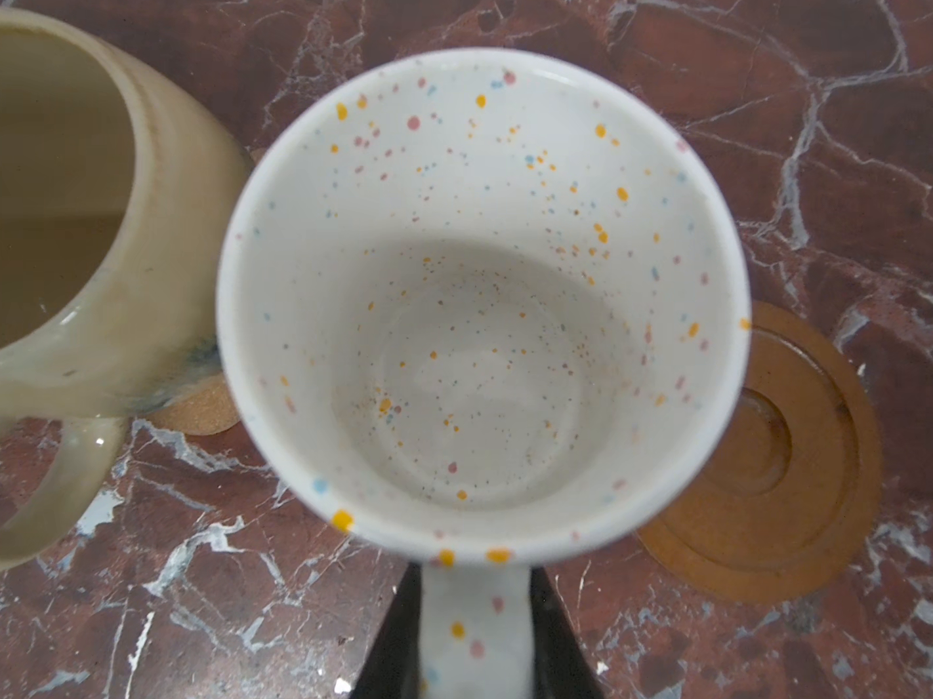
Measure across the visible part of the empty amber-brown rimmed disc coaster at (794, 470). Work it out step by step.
True span ≈ 10.4 cm
Opposite edges: (720, 598), (843, 356)
Span in the image = √((843 − 720)² + (598 − 356)²) = 271 px
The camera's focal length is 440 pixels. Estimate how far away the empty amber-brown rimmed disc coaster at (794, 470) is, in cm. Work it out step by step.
Distance from the camera = focal length × true span ÷ span in the image = 440 × 10.4 ÷ 271 = 16.9 cm
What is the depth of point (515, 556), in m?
0.064
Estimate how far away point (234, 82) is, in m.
0.215
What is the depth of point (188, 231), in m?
0.112
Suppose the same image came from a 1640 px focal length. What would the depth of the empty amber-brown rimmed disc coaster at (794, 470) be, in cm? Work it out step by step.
Distance from the camera = focal length × true span ÷ span in the image = 1640 × 10.4 ÷ 271 = 62.9 cm
